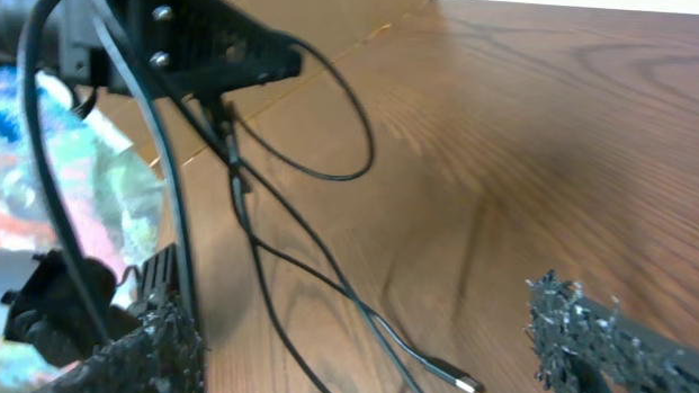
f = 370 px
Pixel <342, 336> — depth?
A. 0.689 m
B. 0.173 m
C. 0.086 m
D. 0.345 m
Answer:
D. 0.345 m
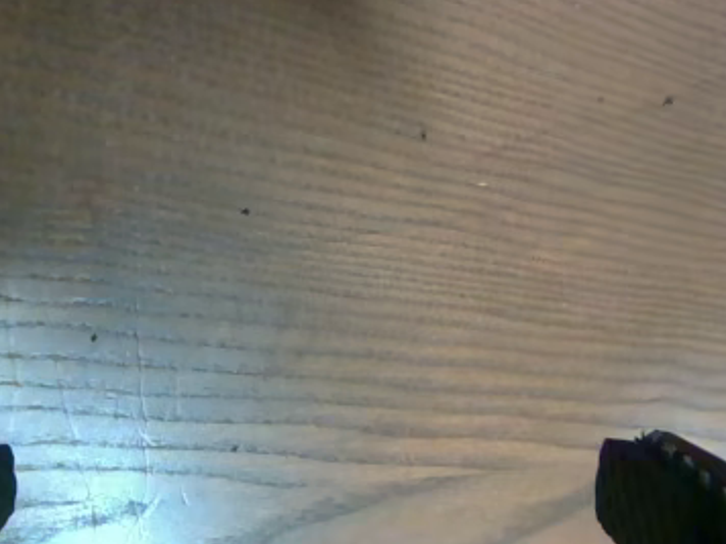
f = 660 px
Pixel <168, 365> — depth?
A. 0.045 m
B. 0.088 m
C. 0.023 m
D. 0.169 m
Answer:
D. 0.169 m
